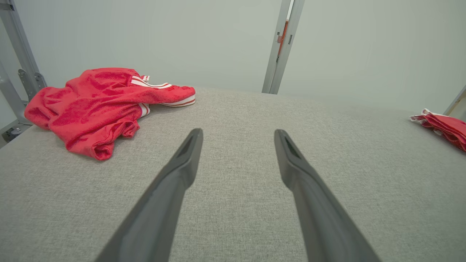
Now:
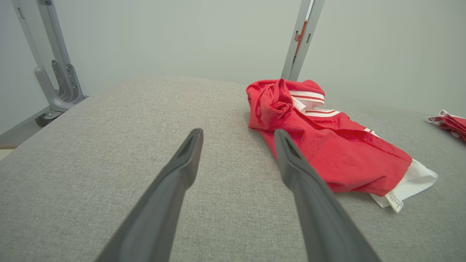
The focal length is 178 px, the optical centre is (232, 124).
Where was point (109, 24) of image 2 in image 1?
[79, 28]
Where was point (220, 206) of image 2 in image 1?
[197, 239]
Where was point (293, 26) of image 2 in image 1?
[274, 27]
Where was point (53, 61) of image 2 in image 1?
[20, 70]
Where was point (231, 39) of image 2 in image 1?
[211, 42]
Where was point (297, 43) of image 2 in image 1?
[279, 44]
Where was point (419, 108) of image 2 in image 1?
[400, 105]
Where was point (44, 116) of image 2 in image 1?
[12, 131]
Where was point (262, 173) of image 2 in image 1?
[245, 193]
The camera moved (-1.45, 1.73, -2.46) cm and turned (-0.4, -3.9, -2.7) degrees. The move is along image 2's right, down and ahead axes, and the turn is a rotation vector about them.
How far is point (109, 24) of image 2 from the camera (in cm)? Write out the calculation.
Match in image 1: (79, 28)
Lens distortion: too large to triangulate
Depth by eye ≈ 70.0 cm
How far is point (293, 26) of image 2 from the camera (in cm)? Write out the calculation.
Match in image 1: (274, 27)
Lens distortion: small
Corrected for the turn = (274, 27) rotated by (0.4, 3.9, 2.7) degrees = (292, 26)
Disparity in x = 292 − 293 = -1 px, too small to triangulate
Depth by eye ≈ 68.1 cm
